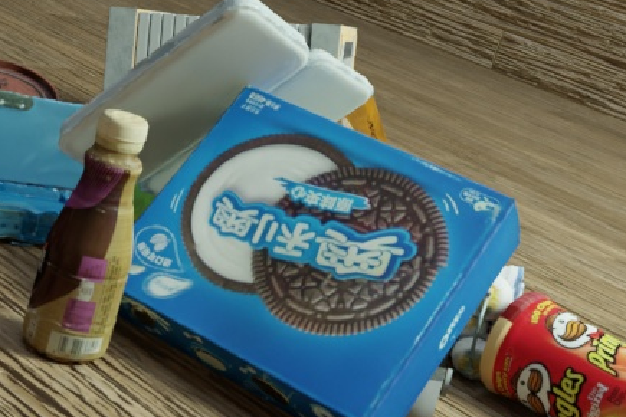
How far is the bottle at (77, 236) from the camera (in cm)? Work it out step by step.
Edges: (125, 110), (58, 360)
Physical span ≈ 17.1 cm
Span in pixels = sqrt((125 - 58)^2 + (360 - 110)^2) = 259 px
Focal length ≈ 1320 px
Depth = focal length * physical span / span in pixels = 1320 * 17.1 / 259 = 87.2 cm
